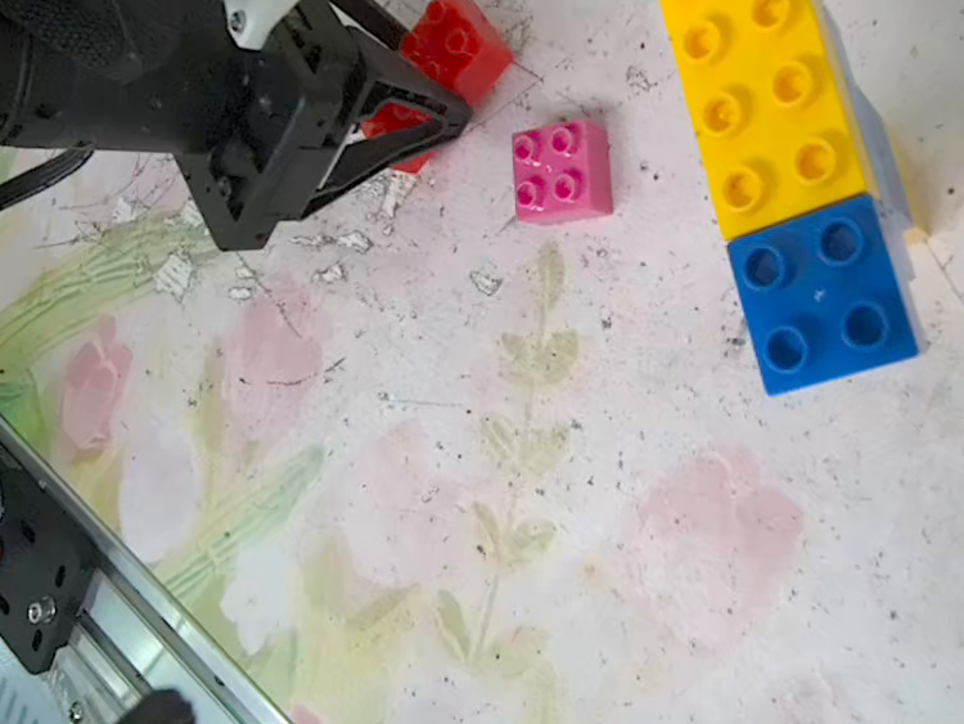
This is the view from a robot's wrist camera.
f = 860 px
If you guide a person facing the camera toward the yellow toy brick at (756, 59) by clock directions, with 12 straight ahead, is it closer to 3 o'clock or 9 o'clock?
9 o'clock
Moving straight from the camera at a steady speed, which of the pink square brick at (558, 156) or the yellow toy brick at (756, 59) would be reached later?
the pink square brick
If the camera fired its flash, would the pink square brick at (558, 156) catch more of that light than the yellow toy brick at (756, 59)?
no
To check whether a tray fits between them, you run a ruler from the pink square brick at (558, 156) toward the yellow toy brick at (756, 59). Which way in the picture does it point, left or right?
right
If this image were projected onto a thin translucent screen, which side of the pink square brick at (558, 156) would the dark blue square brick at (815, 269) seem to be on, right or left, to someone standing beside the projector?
right
